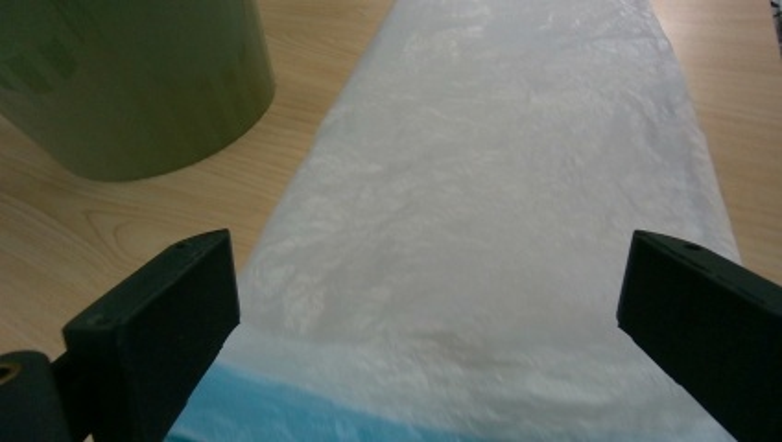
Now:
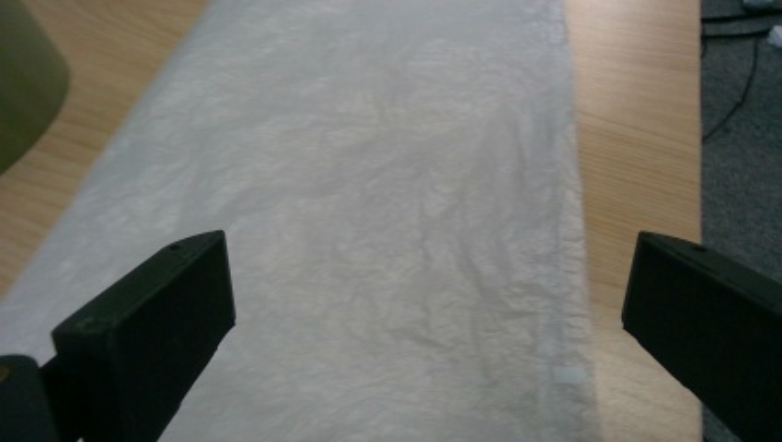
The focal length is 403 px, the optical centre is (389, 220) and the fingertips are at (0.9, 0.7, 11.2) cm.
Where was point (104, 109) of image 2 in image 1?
[305, 98]
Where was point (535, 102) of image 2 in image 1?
[653, 90]
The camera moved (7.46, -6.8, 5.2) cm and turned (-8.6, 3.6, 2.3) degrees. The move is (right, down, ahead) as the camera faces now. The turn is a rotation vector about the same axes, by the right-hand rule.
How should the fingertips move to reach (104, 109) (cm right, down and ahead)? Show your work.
In image 1: (305, 98)
Lens distortion: small
Corrected for the turn = (305, 98) rotated by (8.6, -3.6, -2.3) degrees = (266, 30)
Shift in x = 266 − 104 = 162 px
Pixels from centre = 266 − 389 = -123 px
Depth = (focal length × move right − pixels from centre × move ahead) ÷ shift = (403 × 7.46 − (-123) × 5.2) ÷ 162 = (3006.38 − (-639.6)) ÷ 162 = 3645.98 ÷ 162 = 22.5 cm
Right of the camera ≈ -16.2 cm
Down from the camera ≈ -6.3 cm
Offset = (right, down, depth) − fingertips = (-16.2, -6.3, 22.5) − (0.9, 0.7, 11.2) = (-17.1, -7.0, 11.3) cm
Would the fingertips close on that exact spot? no
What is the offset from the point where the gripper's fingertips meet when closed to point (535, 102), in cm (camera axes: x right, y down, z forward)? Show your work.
In image 1: (653, 90)
Lens distortion: small
Corrected for the turn = (653, 90) rotated by (8.6, -3.6, -2.3) degrees = (627, 15)
Shift in x = 627 − 535 = 92 px
Pixels from centre = 627 − 389 = 238 px
Depth = (focal length × move right − pixels from centre × move ahead) ÷ shift = (403 × 7.46 − 238 × 5.2) ÷ 92 = (3006.38 − 1237.6) ÷ 92 = 1768.78 ÷ 92 = 19.2 cm
Right of the camera = (x − centre x) × depth ÷ focal length = (535 − 389) × 19.2 ÷ 403 = 7.0 cm
Down from the camera = (y − centre y) × depth ÷ focal length = (102 − 220) × 19.2 ÷ 403 = -5.6 cm
Offset = (right, down, depth) − fingertips = (7.0, -5.6, 19.2) − (0.9, 0.7, 11.2) = (6.1, -6.3, 8.0) cm
Would the fingertips close on that exact spot? no
